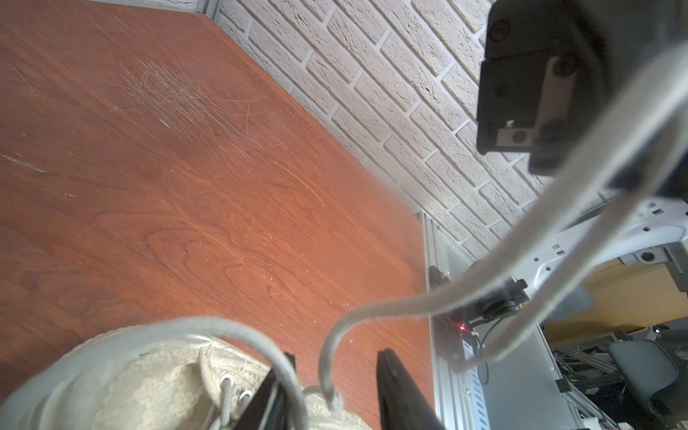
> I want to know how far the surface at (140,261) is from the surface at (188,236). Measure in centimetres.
Approximately 5 cm.
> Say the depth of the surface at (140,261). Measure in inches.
8 in.
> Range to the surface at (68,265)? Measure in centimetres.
Looks like 18 cm.
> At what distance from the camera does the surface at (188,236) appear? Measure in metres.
It's roughly 0.25 m from the lens.
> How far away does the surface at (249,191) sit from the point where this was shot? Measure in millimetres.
Roughly 334 mm from the viewpoint.
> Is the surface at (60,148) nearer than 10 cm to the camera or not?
nope
